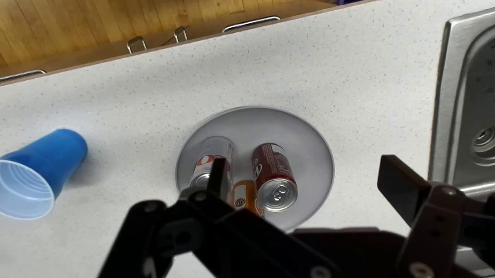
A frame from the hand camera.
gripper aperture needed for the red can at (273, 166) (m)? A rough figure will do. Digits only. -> 0.05
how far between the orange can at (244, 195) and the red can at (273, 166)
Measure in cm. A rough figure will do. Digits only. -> 9
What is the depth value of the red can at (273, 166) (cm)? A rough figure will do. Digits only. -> 39
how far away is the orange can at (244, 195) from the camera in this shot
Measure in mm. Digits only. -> 450
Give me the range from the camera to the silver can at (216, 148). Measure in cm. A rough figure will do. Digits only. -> 41
